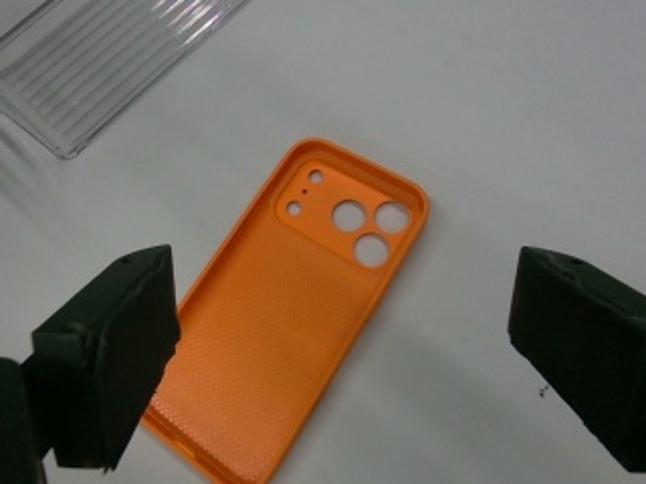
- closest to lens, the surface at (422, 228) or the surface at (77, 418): the surface at (77, 418)
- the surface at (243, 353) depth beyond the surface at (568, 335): 11.8cm
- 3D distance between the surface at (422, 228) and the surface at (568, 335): 13.5cm
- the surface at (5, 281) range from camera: 21.9cm
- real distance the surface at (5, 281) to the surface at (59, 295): 3.3cm
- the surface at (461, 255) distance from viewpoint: 20.4cm
